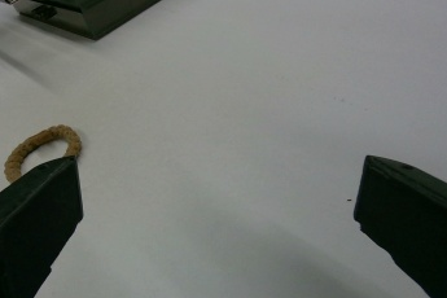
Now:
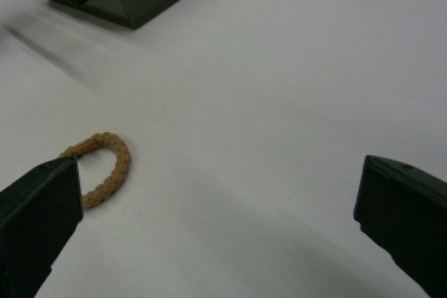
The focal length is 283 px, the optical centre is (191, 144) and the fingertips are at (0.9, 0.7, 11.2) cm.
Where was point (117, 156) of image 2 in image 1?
[69, 144]
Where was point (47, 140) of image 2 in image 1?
[8, 135]
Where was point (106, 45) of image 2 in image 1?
[70, 54]
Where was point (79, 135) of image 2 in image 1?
[38, 129]
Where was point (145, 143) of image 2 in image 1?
[95, 133]
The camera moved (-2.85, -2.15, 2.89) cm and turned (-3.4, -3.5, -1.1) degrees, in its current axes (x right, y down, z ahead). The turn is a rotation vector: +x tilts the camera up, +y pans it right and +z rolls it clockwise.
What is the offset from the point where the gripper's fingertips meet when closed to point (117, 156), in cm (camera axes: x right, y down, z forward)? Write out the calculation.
In image 1: (69, 144)
Lens distortion: small
With the camera's turn undone = (69, 144) rotated by (3.4, 3.5, 1.1) degrees = (89, 125)
Shift in y = 125 - 156 = -31 px
Pixels from centre = 125 - 144 = -19 px
Depth = (focal length · move down - pixels from centre · move ahead) / shift = (283 · (-2.15) - (-19) · 2.89) / (-31) = (-608.45 - (-54.91)) / (-31) = -553.54 / (-31) = 17.9 cm
Right of the camera = (x - centre x) · depth / focal length = (117 - 191) · 17.9 / 283 = -4.7 cm
Down from the camera = (y - centre y) · depth / focal length = (156 - 144) · 17.9 / 283 = 0.8 cm
Offset = (right, down, depth) - fingertips = (-4.7, 0.8, 17.9) - (0.9, 0.7, 11.2) = (-5.6, 0.1, 6.7) cm
Between the fingers? no
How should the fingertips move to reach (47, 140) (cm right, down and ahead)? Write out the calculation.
In image 1: (8, 135)
Lens distortion: small
With the camera's turn undone = (8, 135) rotated by (3.4, 3.5, 1.1) degrees = (31, 116)
Shift in y = 116 - 140 = -24 px
Pixels from centre = 116 - 144 = -28 px
Depth = (focal length · move down - pixels from centre · move ahead) / shift = (283 · (-2.15) - (-28) · 2.89) / (-24) = (-608.45 - (-80.92)) / (-24) = -527.53 / (-24) = 22.0 cm
Right of the camera = (x - centre x) · depth / focal length = (47 - 191) · 22.0 / 283 = -11.2 cm
Down from the camera = (y - centre y) · depth / focal length = (140 - 144) · 22.0 / 283 = -0.3 cm
Offset = (right, down, depth) - fingertips = (-11.2, -0.3, 22.0) - (0.9, 0.7, 11.2) = (-12.1, -1.0, 10.8) cm
Between the fingers? no
